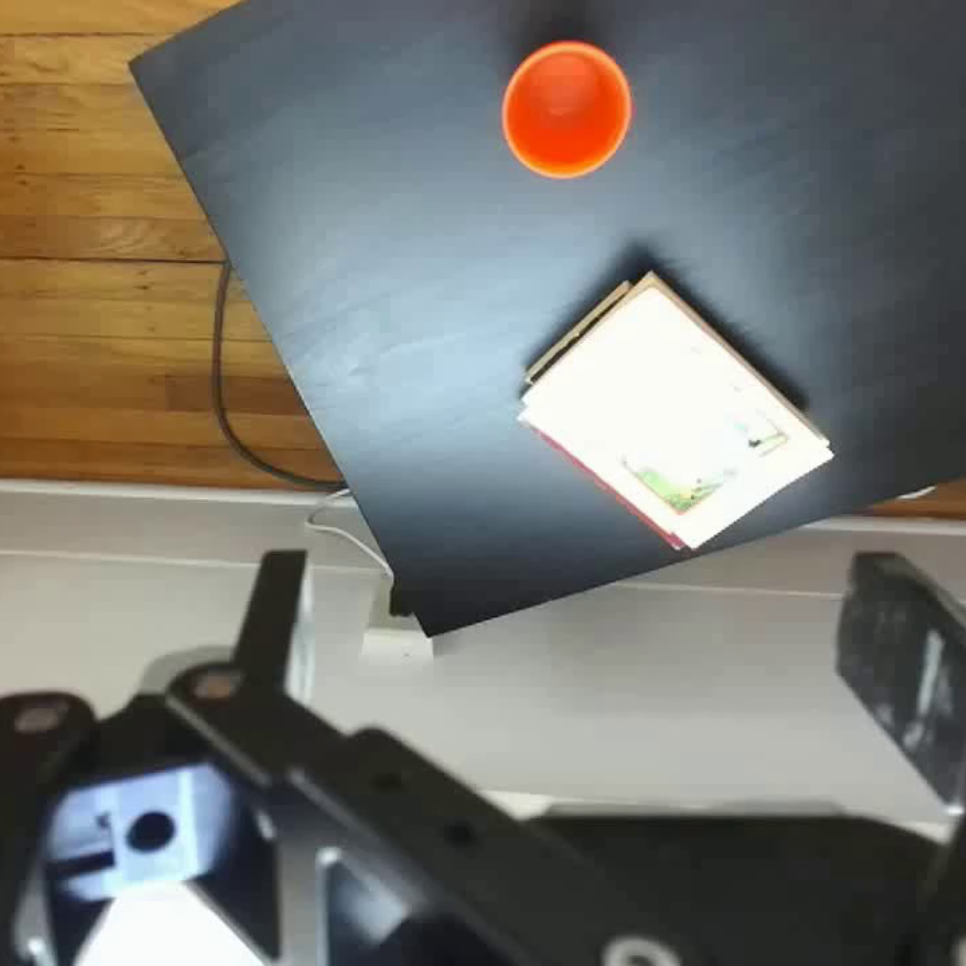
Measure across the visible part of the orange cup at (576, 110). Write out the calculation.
Actual size: about 8.2 cm
Edge pixels: (502, 110), (631, 110)
Size in pixels = 631 - 502 = 129 px
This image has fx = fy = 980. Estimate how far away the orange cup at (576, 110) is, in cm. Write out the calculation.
Distance from the camera = focal length * actual size / size in pixels = 980 * 8.2 / 129 = 62.3 cm
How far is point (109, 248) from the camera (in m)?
1.267
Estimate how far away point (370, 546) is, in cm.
132.6
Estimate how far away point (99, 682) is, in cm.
110.7
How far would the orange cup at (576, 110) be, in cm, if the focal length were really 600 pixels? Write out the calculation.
Distance from the camera = focal length * actual size / size in pixels = 600 * 8.2 / 129 = 38.1 cm
